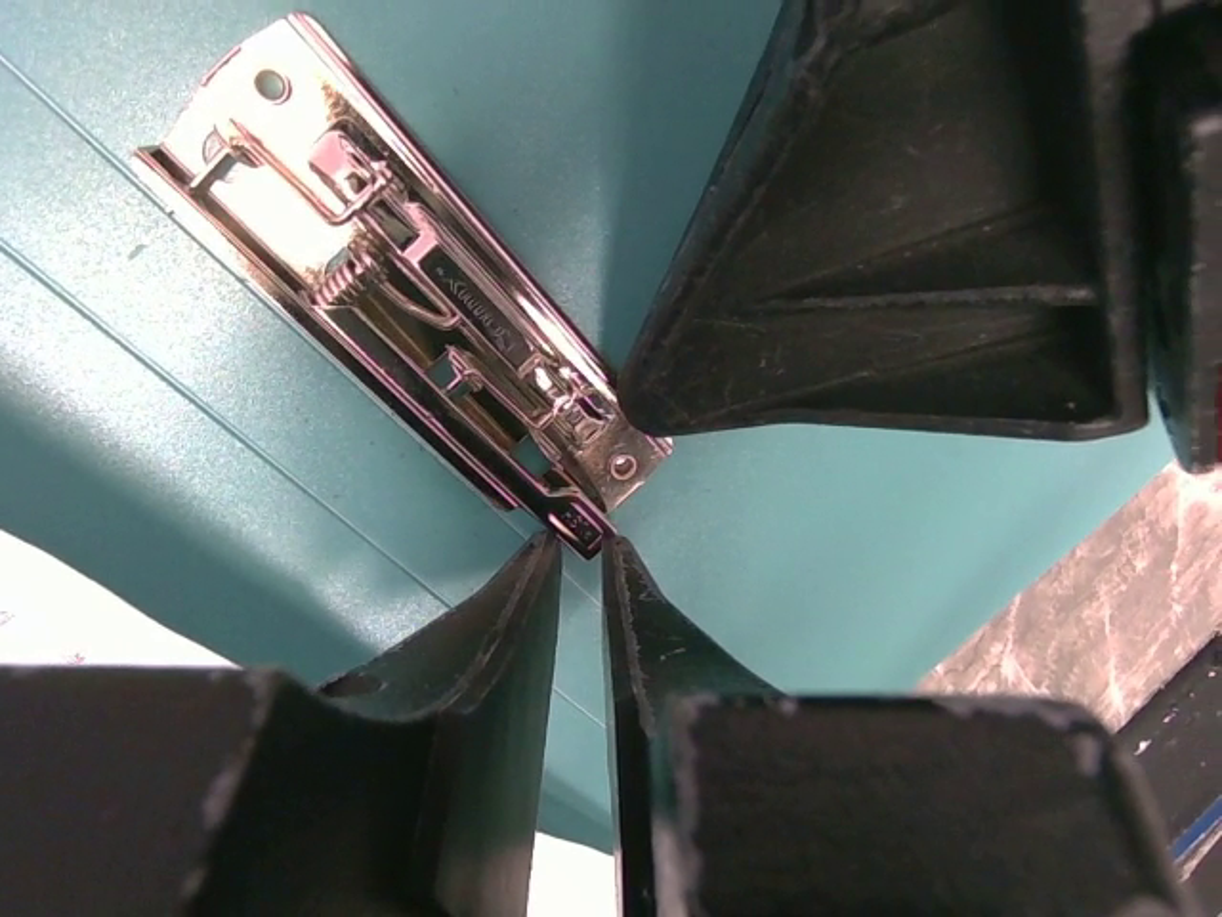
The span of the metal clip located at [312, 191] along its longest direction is one hundred two millimetres.
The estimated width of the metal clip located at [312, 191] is thirty-four millimetres.
